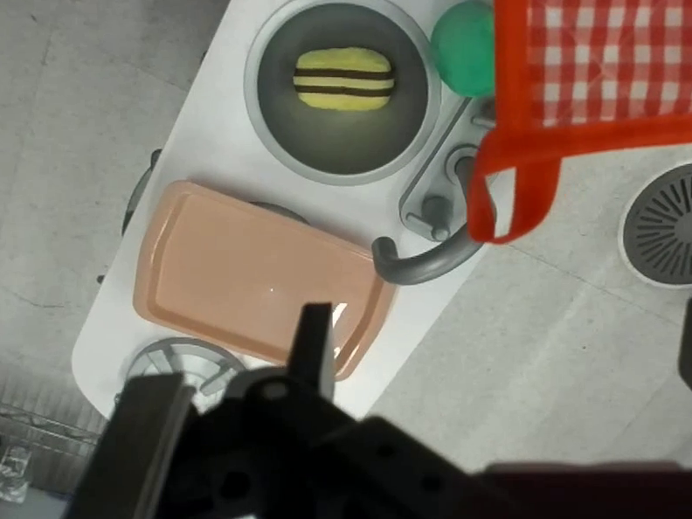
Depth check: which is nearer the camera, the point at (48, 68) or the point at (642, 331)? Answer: the point at (48, 68)
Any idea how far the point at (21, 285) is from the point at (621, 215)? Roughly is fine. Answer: 104 cm
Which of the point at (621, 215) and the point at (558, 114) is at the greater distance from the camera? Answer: the point at (621, 215)
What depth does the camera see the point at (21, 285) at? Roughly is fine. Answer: 117 cm
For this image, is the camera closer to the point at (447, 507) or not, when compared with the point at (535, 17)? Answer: yes
